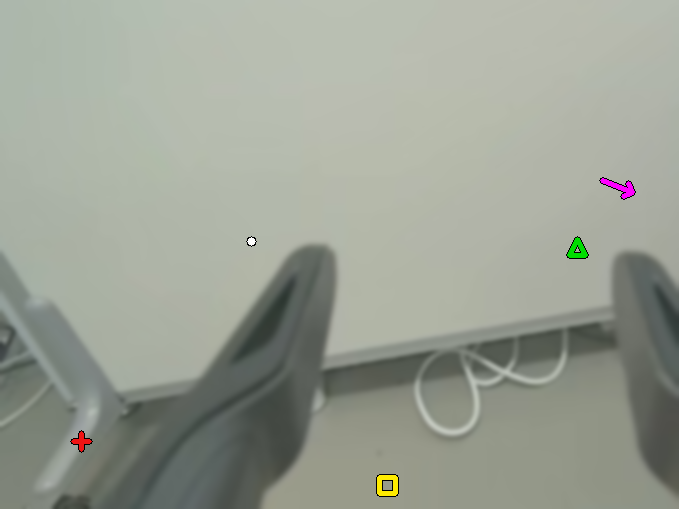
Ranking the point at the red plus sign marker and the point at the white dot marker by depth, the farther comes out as the point at the red plus sign marker.
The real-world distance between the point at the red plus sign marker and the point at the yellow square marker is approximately 0.413 metres.
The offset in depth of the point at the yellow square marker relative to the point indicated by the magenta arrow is 0.109 metres.
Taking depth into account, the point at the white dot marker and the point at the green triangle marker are 0.368 metres apart.
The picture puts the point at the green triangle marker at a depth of 0.737 metres.
